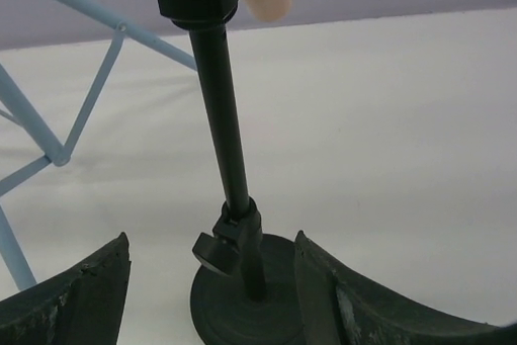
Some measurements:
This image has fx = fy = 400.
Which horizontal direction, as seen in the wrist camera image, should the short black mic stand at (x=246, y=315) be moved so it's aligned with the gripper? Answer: left
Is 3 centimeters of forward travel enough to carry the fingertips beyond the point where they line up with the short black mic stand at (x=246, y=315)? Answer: no
